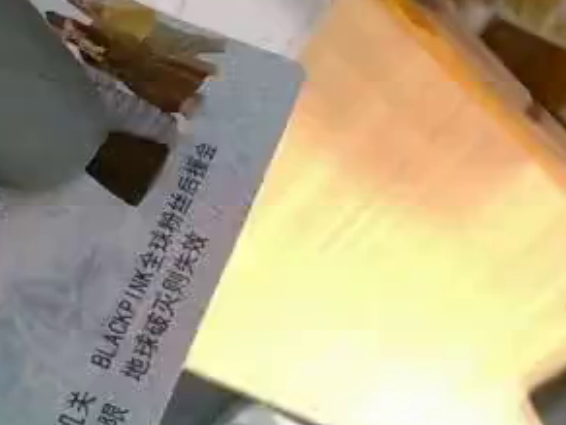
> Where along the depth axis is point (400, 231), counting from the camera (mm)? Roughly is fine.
355 millimeters
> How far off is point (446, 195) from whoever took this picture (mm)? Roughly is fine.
355 millimeters
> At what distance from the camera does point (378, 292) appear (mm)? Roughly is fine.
372 millimeters
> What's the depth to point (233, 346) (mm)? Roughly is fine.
349 millimeters
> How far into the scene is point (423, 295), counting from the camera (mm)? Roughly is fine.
386 millimeters
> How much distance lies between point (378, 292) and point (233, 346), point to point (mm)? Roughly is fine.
67 millimeters
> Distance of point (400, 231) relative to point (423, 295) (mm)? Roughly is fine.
44 millimeters
